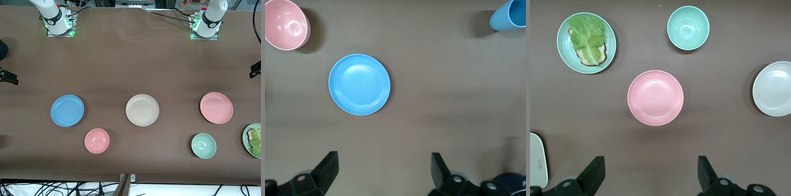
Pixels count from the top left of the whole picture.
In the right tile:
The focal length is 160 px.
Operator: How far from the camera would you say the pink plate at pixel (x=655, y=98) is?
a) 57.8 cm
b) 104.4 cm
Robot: a
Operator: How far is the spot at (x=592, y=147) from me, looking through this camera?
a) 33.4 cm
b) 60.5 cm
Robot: b
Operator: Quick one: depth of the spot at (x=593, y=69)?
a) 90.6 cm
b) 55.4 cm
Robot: b
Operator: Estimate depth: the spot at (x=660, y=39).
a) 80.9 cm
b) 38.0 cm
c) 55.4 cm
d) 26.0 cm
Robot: c
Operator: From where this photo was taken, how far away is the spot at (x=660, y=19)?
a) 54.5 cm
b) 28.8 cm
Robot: a
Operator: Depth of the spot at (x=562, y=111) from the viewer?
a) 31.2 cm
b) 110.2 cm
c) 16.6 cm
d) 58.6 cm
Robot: d
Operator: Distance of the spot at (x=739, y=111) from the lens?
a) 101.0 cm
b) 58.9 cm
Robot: b
